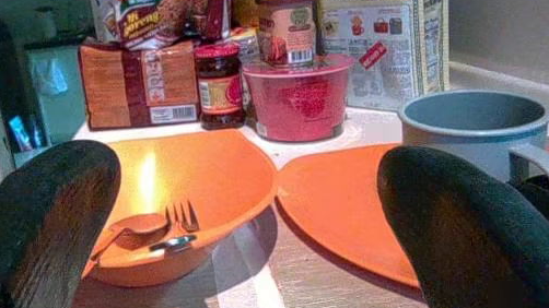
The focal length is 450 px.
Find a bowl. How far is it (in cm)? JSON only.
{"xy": [299, 101], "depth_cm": 47.6}
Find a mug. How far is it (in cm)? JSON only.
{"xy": [495, 134], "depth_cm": 24.0}
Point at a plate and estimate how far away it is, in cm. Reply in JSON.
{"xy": [311, 186], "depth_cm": 35.8}
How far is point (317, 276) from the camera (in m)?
0.27
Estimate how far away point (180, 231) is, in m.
0.33
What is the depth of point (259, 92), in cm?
49.4
